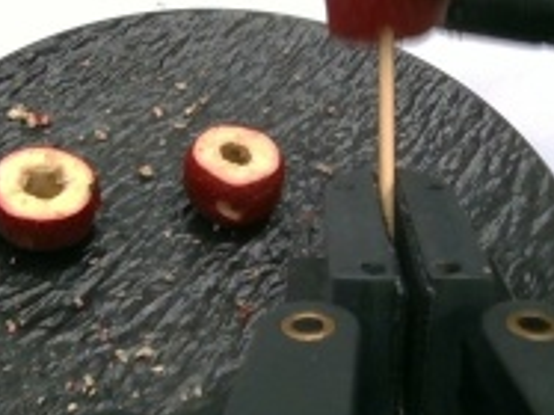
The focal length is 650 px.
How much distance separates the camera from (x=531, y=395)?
0.189ft

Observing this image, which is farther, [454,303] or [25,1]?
[25,1]

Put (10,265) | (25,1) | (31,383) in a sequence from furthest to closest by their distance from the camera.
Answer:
(25,1), (10,265), (31,383)

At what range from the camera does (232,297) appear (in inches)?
7.30

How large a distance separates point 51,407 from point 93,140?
9.1 centimetres

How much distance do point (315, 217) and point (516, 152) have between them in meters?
0.08

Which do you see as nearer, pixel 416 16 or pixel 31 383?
pixel 416 16

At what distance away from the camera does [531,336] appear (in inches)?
2.59

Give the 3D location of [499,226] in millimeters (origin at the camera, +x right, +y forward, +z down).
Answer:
(72, 205, 6)

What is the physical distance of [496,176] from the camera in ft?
0.71

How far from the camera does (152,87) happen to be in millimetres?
232

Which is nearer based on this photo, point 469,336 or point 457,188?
point 469,336

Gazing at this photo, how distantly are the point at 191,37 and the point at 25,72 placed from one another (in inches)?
2.40

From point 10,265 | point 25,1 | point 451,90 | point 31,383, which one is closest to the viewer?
point 31,383

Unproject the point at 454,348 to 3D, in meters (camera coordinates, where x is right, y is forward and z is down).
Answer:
(0.021, 0.075, 0.016)

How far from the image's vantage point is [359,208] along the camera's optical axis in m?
0.09

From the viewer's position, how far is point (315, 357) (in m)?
0.07

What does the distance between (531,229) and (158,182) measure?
0.12 metres

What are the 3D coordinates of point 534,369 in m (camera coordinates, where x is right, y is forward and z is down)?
(0.025, 0.061, 0.016)

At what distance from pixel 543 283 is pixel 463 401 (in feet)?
0.42

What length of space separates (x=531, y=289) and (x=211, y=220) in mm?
98

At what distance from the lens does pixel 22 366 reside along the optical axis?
16.1cm

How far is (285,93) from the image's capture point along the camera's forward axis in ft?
0.79
